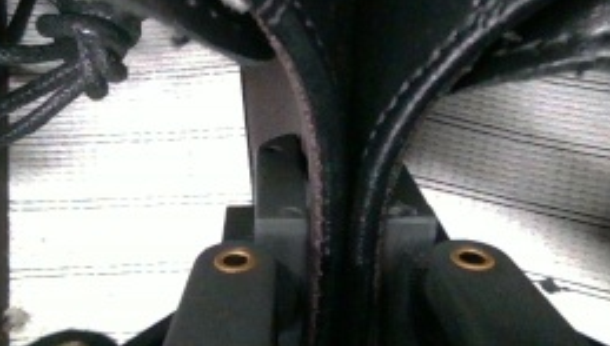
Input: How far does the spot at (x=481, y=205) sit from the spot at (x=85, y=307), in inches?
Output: approx 7.2 inches
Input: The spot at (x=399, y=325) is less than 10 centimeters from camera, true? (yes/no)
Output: yes
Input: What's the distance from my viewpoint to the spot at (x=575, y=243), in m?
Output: Roughly 0.234 meters from the viewpoint.
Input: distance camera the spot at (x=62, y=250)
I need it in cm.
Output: The camera is 22.9 centimeters from the spot at (x=62, y=250).
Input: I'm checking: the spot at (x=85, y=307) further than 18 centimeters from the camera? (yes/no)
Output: yes
